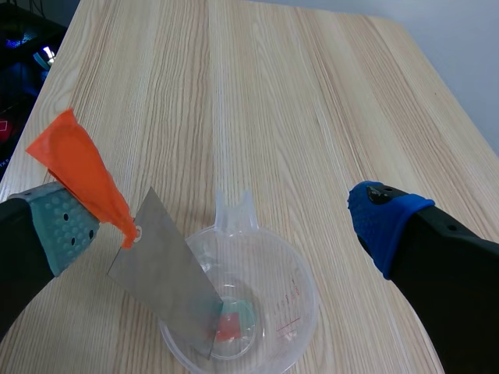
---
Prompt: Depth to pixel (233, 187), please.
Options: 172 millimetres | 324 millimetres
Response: 324 millimetres

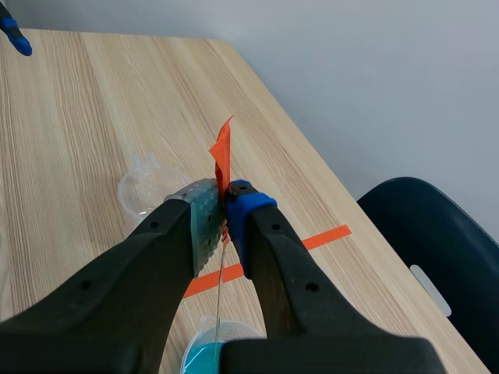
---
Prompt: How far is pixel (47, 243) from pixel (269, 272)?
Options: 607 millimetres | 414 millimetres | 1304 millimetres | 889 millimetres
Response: 414 millimetres

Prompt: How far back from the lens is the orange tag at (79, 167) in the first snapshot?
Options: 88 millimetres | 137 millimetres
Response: 88 millimetres

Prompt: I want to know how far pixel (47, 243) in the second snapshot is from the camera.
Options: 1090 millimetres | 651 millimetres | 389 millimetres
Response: 389 millimetres

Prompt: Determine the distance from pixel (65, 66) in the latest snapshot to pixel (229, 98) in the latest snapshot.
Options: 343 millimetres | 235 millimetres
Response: 343 millimetres

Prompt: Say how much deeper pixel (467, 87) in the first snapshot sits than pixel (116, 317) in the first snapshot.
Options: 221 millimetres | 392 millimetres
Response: 392 millimetres

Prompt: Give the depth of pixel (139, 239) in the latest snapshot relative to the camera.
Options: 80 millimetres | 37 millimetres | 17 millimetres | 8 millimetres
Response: 80 millimetres

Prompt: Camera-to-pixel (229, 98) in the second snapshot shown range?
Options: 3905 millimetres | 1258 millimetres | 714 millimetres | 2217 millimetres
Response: 714 millimetres

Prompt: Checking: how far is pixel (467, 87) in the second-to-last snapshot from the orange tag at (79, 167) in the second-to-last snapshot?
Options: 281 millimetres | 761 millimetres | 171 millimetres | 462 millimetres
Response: 761 millimetres

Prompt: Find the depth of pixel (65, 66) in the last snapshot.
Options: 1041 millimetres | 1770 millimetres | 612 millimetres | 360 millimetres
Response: 612 millimetres

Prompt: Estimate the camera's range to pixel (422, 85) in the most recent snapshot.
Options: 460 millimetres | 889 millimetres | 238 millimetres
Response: 889 millimetres

